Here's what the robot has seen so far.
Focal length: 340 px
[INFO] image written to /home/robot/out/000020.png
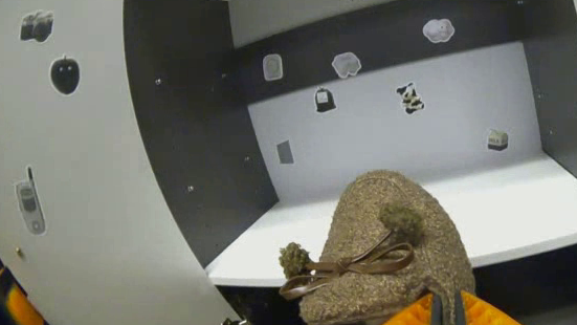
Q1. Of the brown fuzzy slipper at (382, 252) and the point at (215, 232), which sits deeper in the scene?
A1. the point at (215, 232)

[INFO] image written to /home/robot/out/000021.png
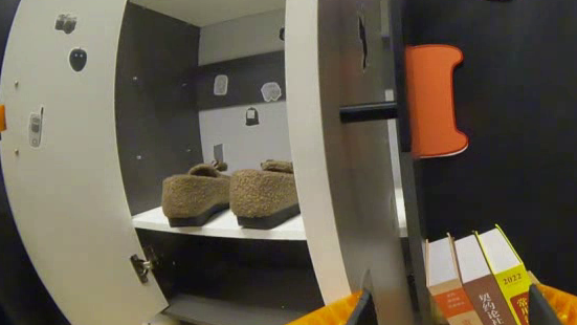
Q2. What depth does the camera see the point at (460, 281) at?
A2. 13.9 in

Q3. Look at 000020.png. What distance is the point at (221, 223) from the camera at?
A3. 20.7 in

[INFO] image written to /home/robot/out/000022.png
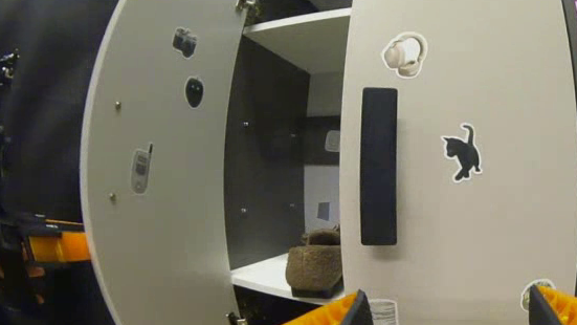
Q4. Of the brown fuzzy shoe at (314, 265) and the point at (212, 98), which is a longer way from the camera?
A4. the point at (212, 98)

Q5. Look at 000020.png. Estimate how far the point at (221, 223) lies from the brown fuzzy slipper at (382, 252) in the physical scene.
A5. 16.0 in

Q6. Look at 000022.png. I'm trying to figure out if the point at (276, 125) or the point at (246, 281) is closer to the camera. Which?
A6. the point at (246, 281)

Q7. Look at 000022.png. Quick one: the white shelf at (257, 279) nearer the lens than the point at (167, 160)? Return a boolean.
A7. false

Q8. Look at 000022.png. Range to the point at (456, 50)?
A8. 13.5 in

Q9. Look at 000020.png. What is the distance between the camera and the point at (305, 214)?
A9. 22.6 in

